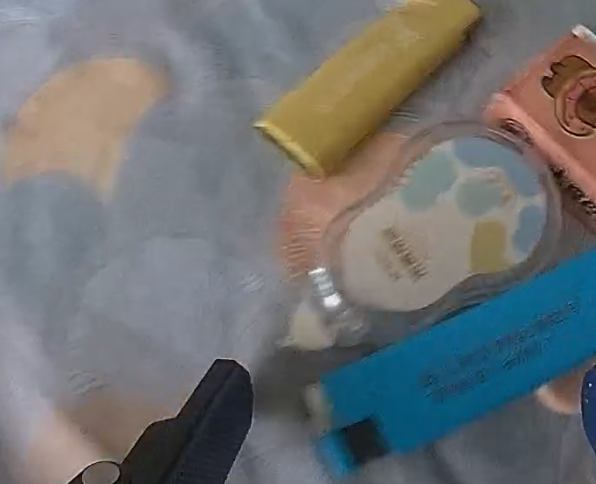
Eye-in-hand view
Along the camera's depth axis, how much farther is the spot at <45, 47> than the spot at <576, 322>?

Approx. 5.1cm.

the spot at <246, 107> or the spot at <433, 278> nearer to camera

The spot at <433, 278>.

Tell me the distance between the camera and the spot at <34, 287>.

Approx. 13.6cm.

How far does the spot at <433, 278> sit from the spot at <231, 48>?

Approx. 9.4cm.

